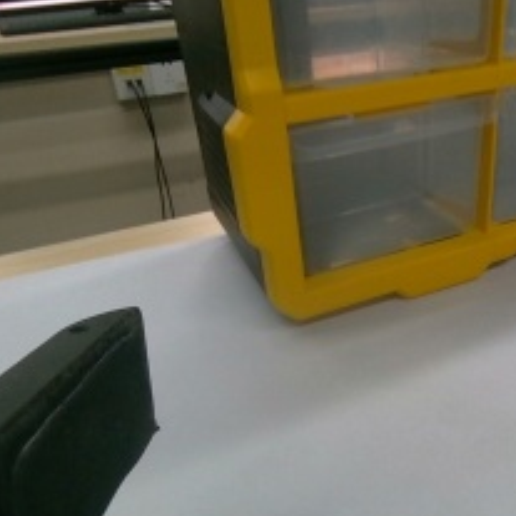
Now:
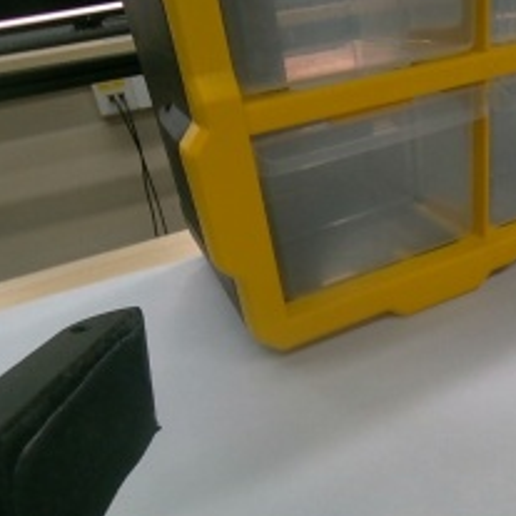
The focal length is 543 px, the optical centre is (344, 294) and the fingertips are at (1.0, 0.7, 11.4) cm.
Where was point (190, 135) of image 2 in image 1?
[235, 121]
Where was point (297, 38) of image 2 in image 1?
[330, 41]
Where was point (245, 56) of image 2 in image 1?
[287, 53]
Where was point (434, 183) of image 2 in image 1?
[443, 181]
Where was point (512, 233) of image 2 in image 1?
[511, 230]
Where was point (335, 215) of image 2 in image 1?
[353, 203]
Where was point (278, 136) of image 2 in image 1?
[311, 127]
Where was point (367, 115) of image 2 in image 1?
[389, 114]
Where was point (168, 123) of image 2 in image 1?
[210, 109]
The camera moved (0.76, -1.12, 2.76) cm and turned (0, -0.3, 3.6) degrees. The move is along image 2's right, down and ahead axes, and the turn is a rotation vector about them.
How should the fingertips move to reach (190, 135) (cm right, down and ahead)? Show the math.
Match in image 1: (235, 121)
Lens distortion: small
Corrected for the turn = (235, 121) rotated by (0, 0.3, -3.6) degrees = (227, 128)
Shift in x = 227 - 190 = 37 px
Pixels from centre = 227 - 344 = -117 px
Depth = (focal length * move right - pixels from centre * move ahead) / shift = (543 * 0.76 - (-117) * 2.76) / 37 = (412.68 - (-322.92)) / 37 = 735.6 / 37 = 19.9 cm
Right of the camera = (x - centre x) * depth / focal length = (190 - 344) * 19.9 / 543 = -5.6 cm
Down from the camera = (y - centre y) * depth / focal length = (135 - 294) * 19.9 / 543 = -5.8 cm
Offset = (right, down, depth) - fingertips = (-5.6, -5.8, 19.9) - (1.0, 0.7, 11.4) = (-6.6, -6.5, 8.5) cm
Would the fingertips close on that exact spot? no
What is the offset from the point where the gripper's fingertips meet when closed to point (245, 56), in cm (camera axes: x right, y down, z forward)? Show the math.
Match in image 1: (287, 53)
Lens distortion: small
Corrected for the turn = (287, 53) rotated by (0, 0.3, -3.6) degrees = (275, 57)
Shift in x = 275 - 245 = 30 px
Pixels from centre = 275 - 344 = -69 px
Depth = (focal length * move right - pixels from centre * move ahead) / shift = (543 * 0.76 - (-69) * 2.76) / 30 = (412.68 - (-190.44)) / 30 = 603.12 / 30 = 20.1 cm
Right of the camera = (x - centre x) * depth / focal length = (245 - 344) * 20.1 / 543 = -3.7 cm
Down from the camera = (y - centre y) * depth / focal length = (56 - 294) * 20.1 / 543 = -8.8 cm
Offset = (right, down, depth) - fingertips = (-3.7, -8.8, 20.1) - (1.0, 0.7, 11.4) = (-4.7, -9.5, 8.7) cm
Would the fingertips close on that exact spot? no
